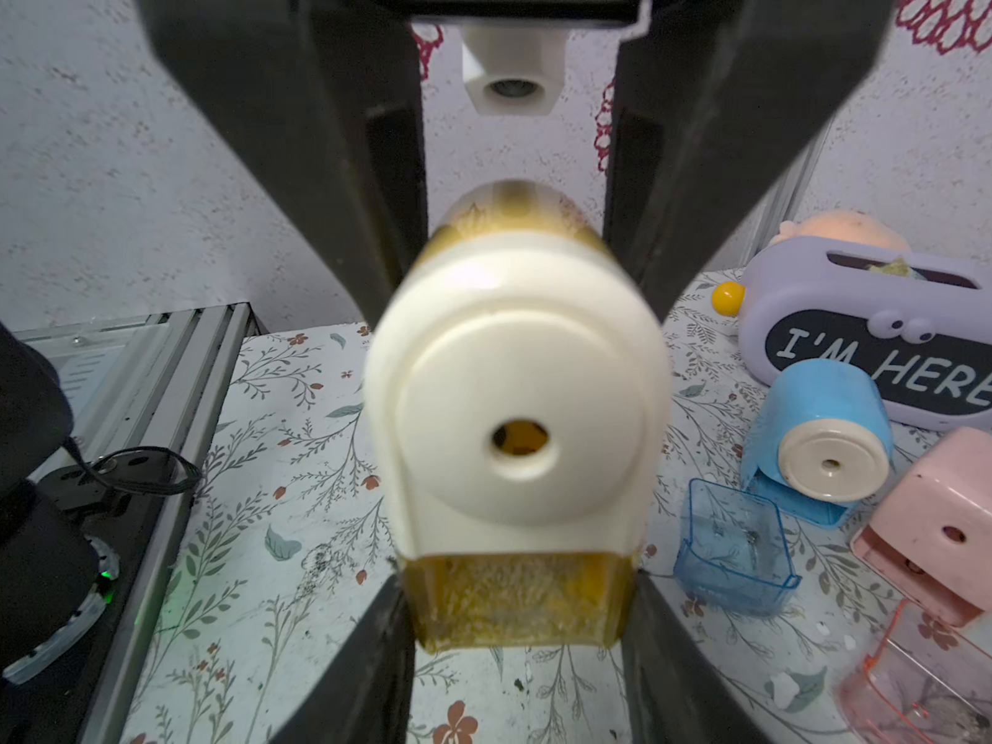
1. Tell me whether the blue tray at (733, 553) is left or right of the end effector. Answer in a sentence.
Measured against the claw, the blue tray lies right.
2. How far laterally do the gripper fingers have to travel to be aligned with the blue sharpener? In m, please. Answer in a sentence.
I need to move sideways to line up with the blue sharpener, and the move is 0.161 meters right.
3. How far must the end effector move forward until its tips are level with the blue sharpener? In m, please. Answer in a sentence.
The approach depth from the fingertips to the blue sharpener is about 0.119 meters.
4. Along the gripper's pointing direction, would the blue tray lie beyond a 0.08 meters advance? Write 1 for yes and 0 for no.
1
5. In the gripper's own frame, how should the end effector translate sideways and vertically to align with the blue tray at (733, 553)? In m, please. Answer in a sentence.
The in-plane displacement from the gripper axis to the blue tray at (733, 553) amounts to 0.126 meters right and 0.116 meters down.
